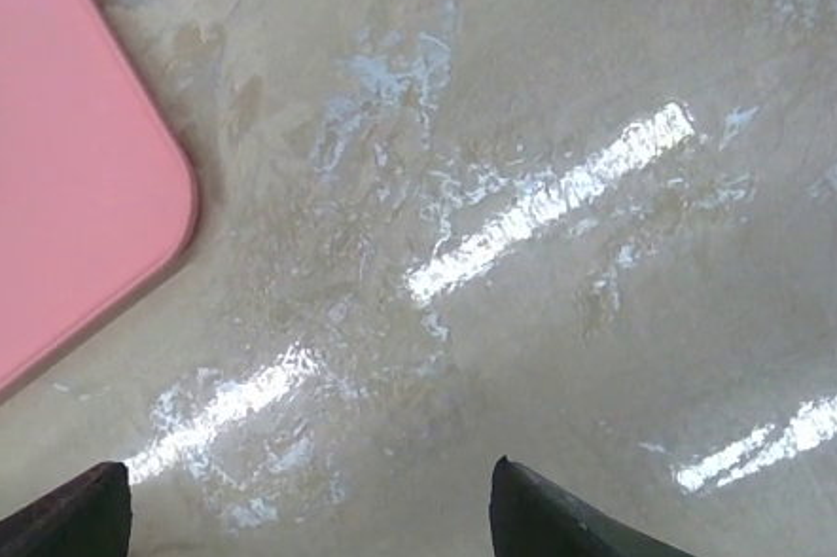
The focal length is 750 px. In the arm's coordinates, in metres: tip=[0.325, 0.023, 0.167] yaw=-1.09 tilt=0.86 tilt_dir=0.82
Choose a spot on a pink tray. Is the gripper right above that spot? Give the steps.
Pink tray: at (40, 197)
Going straight down, the gripper lands at: (454, 406)
Gap right in the image ≈ -0.188 m
Gap up in the image ≈ 0.090 m
Image right, in the arm's axes = (cos(yaw), sin(yaw)) = (cos(-1.09), sin(-1.09)) = (0.462, -0.887)
Image up, in the arm's axes = (-sin(yaw), cos(yaw)) = (0.887, 0.462)
Move = gap right * image right + gap up * image up = -0.188 * (0.462, -0.887) + 0.090 * (0.887, 0.462) = (-0.007, 0.208) m
Goal = tip + move = (0.325, 0.023) + (-0.007, 0.208) = (0.318, 0.231) m
Distance to move = sqrt((-0.007)^2 + 0.208^2) = 0.208 m
Lined up (within 0.02 m)? 0.208 >= 0.02, so no
